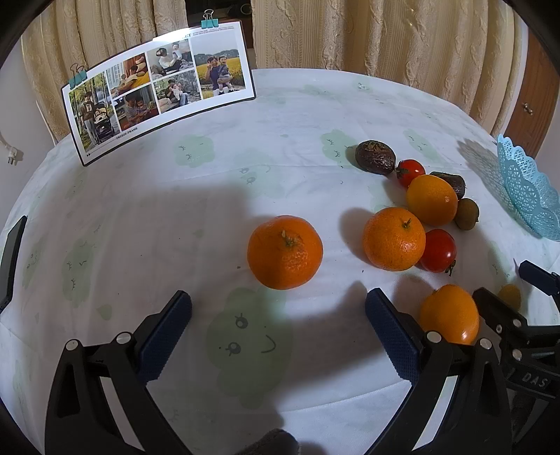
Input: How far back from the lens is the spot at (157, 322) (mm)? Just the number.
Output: 75
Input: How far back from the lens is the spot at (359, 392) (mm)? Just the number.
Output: 81
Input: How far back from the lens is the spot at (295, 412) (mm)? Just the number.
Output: 77
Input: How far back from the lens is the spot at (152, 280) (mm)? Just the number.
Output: 120
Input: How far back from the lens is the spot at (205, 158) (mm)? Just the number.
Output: 194
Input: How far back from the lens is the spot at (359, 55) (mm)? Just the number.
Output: 451
